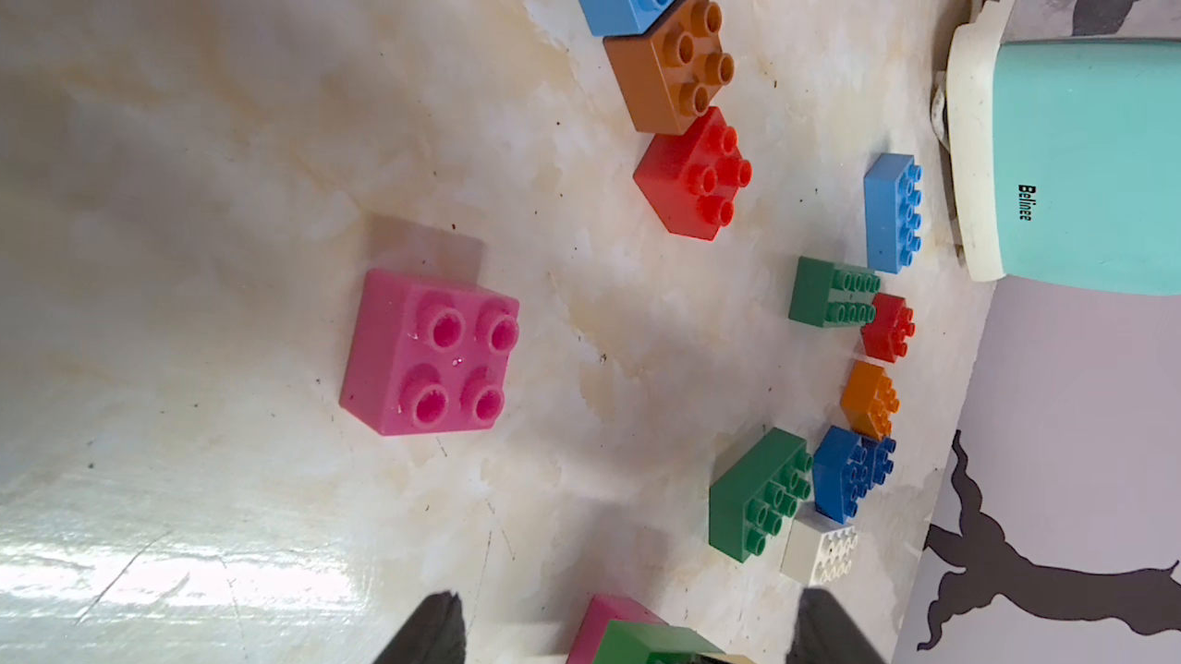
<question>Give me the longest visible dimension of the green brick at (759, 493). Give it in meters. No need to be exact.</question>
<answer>Approximately 0.07 metres</answer>
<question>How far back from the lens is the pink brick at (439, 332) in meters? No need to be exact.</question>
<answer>Approximately 0.14 metres</answer>
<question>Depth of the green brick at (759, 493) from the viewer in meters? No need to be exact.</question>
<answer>Approximately 0.29 metres</answer>
